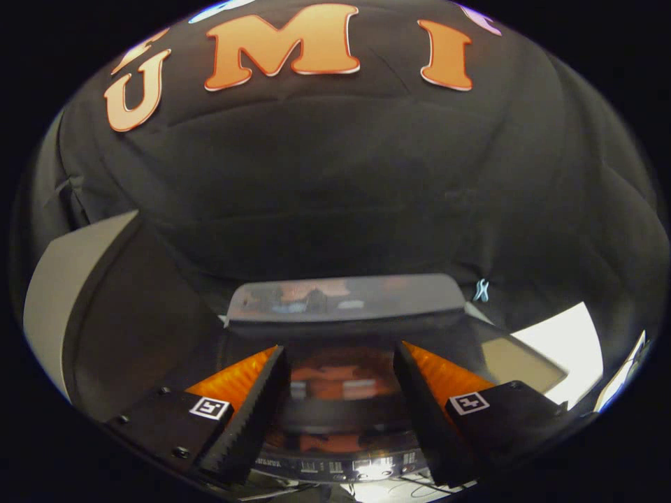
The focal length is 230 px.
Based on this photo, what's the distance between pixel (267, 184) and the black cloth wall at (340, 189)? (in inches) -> 7.9 in
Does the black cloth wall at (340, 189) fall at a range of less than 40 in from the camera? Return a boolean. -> True
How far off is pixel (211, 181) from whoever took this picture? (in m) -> 0.538 m
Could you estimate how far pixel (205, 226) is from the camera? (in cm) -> 64.4 cm
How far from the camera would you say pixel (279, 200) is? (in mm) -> 608 mm
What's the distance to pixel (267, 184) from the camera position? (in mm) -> 568 mm
